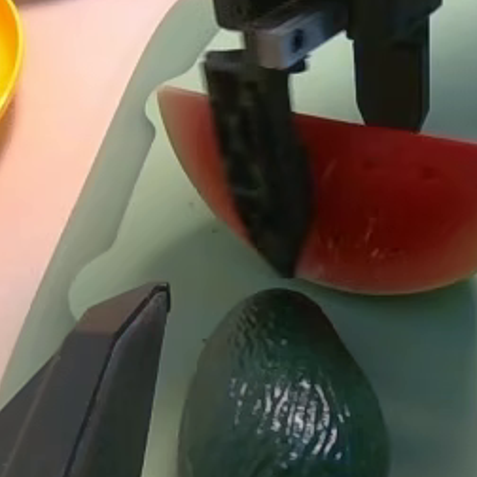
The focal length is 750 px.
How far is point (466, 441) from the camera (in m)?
0.221
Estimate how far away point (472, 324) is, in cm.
24.4
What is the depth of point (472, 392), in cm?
23.0
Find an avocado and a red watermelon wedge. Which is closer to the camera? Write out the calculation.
Avocado: pixel (282, 428), depth ~ 16.9 cm
Red watermelon wedge: pixel (417, 211), depth ~ 20.9 cm
Compare the depths: 16.9 < 20.9
Answer: avocado
